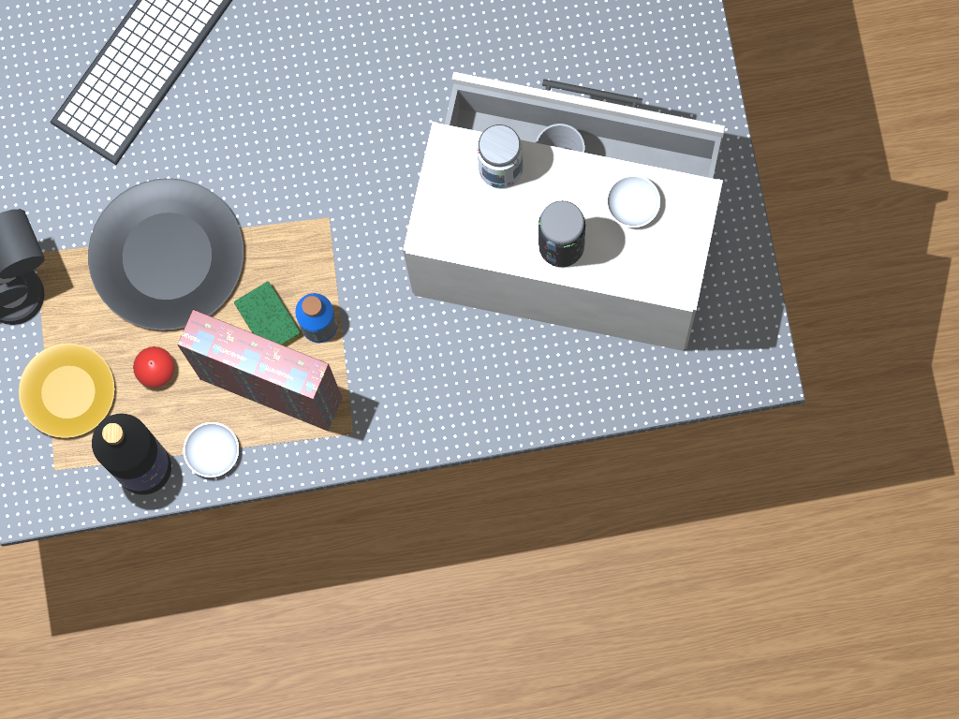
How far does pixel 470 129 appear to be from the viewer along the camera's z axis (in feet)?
13.643

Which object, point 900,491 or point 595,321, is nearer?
point 595,321

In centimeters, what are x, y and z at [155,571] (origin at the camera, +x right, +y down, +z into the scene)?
(-58.7, 38.5, 482.1)

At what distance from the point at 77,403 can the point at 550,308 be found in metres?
0.772

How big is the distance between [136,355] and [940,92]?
5.441 ft

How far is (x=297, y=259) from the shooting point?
4275 millimetres

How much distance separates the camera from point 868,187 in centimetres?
493.2

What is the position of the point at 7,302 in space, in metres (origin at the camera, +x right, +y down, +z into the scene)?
(-0.739, -0.089, 4.154)

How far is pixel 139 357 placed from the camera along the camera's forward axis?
419.6 cm

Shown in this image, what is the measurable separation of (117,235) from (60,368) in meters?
0.234

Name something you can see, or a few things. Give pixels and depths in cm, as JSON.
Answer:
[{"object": "bowl", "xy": [211, 449], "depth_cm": 421.2}, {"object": "bottle", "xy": [131, 453], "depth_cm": 395.5}]

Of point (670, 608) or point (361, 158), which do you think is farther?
point (670, 608)

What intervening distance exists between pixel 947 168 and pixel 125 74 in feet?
5.157

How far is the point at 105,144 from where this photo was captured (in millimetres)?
4306

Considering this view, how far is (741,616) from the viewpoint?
4.777m

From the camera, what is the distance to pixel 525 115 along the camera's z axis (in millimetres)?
4125

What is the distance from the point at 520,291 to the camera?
13.349 ft

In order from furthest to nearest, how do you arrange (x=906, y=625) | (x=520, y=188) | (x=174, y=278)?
(x=906, y=625) > (x=174, y=278) > (x=520, y=188)
